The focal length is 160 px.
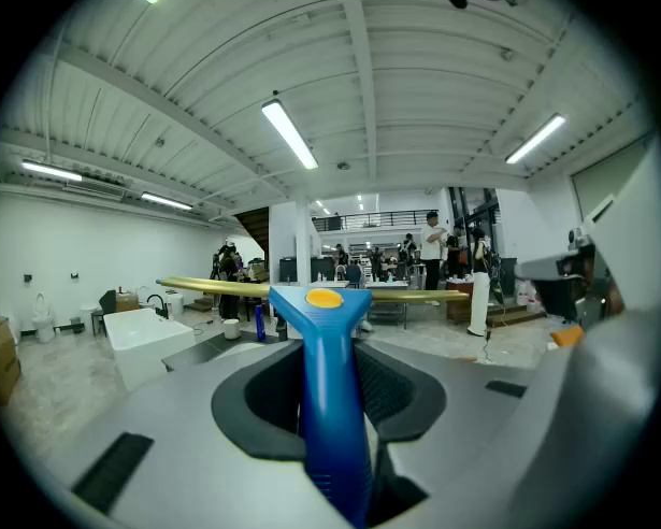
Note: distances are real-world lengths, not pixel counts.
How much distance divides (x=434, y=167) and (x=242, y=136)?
319.5 cm

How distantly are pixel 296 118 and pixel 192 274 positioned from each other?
15.117 ft

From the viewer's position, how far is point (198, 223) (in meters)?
3.644

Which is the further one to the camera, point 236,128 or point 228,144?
point 228,144

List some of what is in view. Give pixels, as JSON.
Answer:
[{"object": "blue handle", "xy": [329, 392]}, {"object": "blade", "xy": [201, 287]}]

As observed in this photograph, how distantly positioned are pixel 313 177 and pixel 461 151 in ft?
8.427

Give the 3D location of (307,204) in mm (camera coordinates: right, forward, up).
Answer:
(-485, 3367, 1296)

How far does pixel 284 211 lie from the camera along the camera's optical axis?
4093 mm

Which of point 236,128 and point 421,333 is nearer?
point 236,128

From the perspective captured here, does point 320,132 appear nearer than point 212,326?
Yes

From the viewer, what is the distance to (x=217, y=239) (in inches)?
178.74

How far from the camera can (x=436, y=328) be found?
2.343 metres

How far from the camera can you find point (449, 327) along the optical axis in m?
2.288

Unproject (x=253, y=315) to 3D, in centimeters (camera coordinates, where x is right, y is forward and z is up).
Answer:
(-176.3, 339.5, -117.3)

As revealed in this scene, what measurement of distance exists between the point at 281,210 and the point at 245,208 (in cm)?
89.5

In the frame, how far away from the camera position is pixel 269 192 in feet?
10.974

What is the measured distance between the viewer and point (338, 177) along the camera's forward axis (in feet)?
9.806

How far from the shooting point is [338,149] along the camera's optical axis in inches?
84.24
